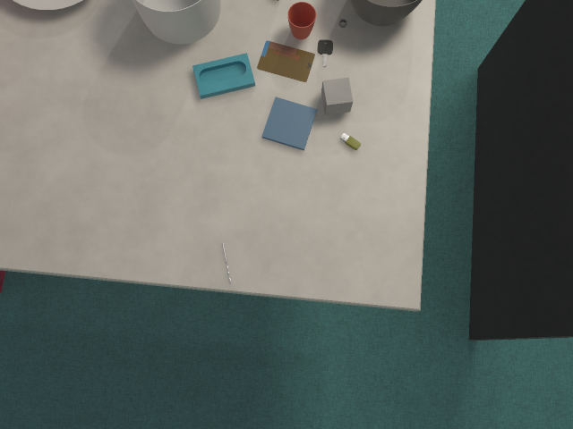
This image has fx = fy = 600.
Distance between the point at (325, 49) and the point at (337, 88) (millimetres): 96
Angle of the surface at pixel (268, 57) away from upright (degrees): 90
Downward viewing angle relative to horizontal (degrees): 78
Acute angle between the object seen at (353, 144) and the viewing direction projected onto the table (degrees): 55
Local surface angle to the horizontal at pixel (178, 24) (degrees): 89
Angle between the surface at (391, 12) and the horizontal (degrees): 82
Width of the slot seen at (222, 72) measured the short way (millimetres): 27
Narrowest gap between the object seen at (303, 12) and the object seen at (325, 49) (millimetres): 18
